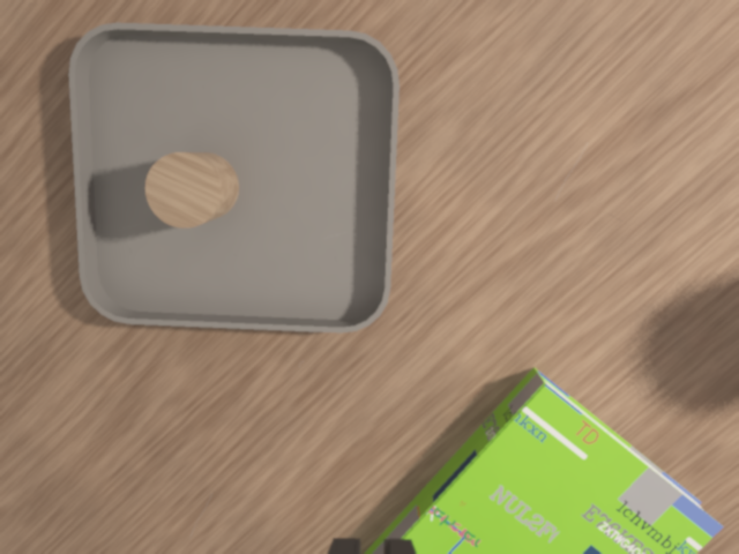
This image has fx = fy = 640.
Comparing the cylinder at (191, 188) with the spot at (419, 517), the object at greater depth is the spot at (419, 517).
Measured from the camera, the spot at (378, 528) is 39.6 cm away.
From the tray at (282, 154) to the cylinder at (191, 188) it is 5.9 cm.
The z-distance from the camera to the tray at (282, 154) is 35.0 cm.
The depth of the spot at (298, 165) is 35.1 cm.
